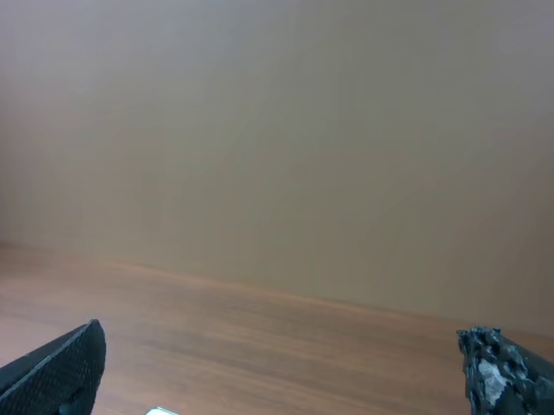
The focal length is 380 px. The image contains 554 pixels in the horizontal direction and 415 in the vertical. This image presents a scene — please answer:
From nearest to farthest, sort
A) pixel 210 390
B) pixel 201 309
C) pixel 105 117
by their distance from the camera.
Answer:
pixel 210 390 → pixel 201 309 → pixel 105 117

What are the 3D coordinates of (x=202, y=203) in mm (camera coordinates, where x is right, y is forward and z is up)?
(-141, 717, 8)

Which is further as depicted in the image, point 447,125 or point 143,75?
point 143,75

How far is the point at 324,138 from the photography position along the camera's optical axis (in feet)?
2.011

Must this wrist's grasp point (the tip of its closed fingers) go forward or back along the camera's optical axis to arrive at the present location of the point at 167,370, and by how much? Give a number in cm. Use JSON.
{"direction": "forward", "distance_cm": 37.1}

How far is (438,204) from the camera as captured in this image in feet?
1.893

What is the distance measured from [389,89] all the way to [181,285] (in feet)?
1.649

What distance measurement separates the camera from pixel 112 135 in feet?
2.470

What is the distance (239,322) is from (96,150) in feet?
1.544

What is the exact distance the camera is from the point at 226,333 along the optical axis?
551 mm

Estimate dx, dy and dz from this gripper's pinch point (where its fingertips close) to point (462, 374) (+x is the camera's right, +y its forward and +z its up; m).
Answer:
(0.236, 0.377, -0.180)

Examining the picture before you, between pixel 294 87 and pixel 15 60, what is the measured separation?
619 millimetres

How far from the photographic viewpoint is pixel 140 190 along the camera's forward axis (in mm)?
759

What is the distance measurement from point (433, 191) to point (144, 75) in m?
0.550

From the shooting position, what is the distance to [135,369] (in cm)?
46.7

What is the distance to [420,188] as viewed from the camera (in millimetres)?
580

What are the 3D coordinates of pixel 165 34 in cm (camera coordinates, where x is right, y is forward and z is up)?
(-19.7, 66.6, 30.9)

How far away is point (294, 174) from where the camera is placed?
25.35 inches

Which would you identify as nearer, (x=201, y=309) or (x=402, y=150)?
(x=402, y=150)

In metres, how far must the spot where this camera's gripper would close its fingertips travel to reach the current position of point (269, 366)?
0.422

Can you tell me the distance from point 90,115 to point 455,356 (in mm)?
777

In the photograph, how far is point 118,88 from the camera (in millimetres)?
724

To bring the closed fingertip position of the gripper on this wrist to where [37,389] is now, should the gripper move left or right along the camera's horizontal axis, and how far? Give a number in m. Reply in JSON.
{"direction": "left", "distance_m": 0.047}

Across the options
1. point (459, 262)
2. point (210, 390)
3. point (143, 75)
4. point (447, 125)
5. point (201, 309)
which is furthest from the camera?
point (143, 75)

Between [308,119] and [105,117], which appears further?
[105,117]

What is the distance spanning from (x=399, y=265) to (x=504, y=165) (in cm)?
22.0

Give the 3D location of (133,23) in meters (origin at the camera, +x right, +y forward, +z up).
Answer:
(-0.261, 0.682, 0.335)
